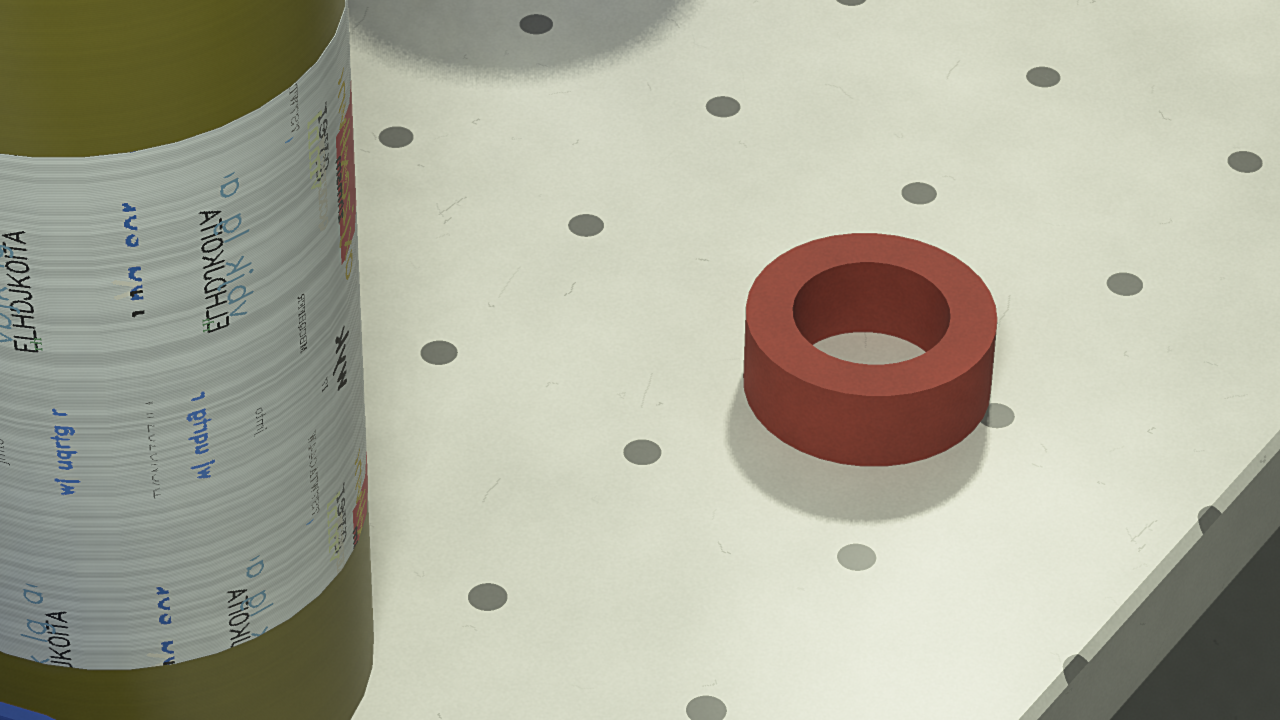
is the spot at (555, 378) closer than 2 metres to the camera
Yes.
Let me know whether the spot at (373, 423) is farther from the camera than 0.54 metres.
Yes.
Depth-wise, how much farther is the spot at (372, 236) than the spot at (110, 36)?
Roughly 0.244 metres.
Which of the two, the spot at (269, 237) or the spot at (931, 184), is further from the camera?
The spot at (931, 184).
Is the gap between the camera and the spot at (910, 311) smaller than 0.4 metres?
No.
Can you estimate how far the spot at (910, 311) is from the spot at (373, 423)?
Roughly 0.113 metres.
